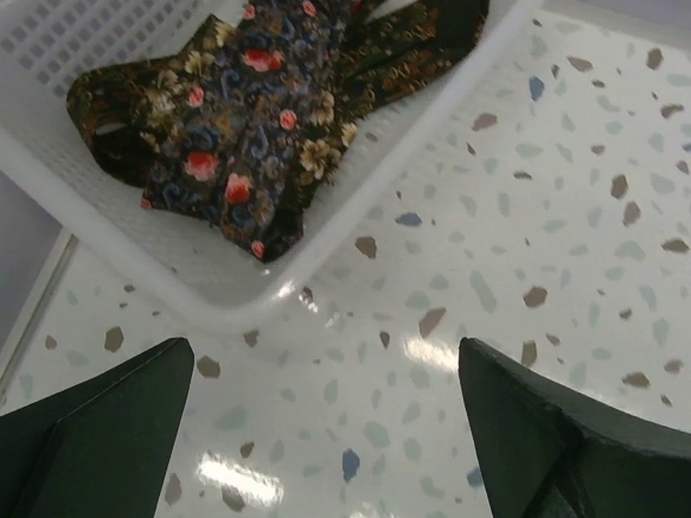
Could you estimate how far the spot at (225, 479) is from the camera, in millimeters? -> 318 millimeters.
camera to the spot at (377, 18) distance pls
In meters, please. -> 0.383 meters.
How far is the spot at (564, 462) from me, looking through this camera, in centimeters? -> 7.8 centimeters.
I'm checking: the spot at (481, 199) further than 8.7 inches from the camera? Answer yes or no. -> Yes.
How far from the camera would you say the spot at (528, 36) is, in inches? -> 15.3 inches.
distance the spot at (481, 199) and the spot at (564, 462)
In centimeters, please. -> 30.0 centimeters.
